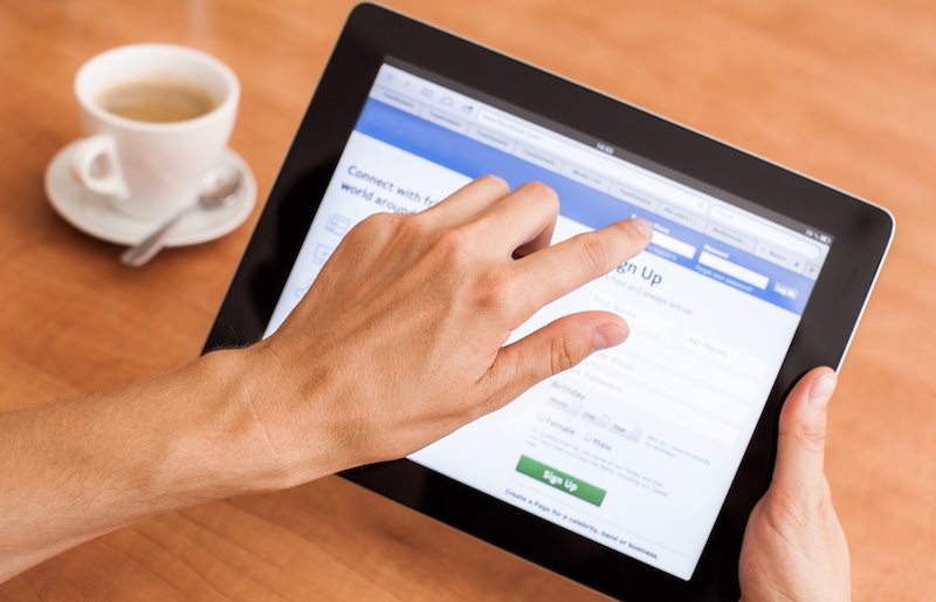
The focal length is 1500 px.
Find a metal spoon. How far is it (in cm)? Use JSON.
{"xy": [205, 202], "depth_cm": 83.8}
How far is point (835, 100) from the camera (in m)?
0.982
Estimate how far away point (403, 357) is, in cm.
63.1
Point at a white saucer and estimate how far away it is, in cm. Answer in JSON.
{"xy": [135, 227], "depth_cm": 82.6}
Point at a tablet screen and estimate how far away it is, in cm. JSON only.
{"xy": [672, 298], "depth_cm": 69.8}
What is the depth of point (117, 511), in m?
0.636
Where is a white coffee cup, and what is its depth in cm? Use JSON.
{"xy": [152, 146], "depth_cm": 79.2}
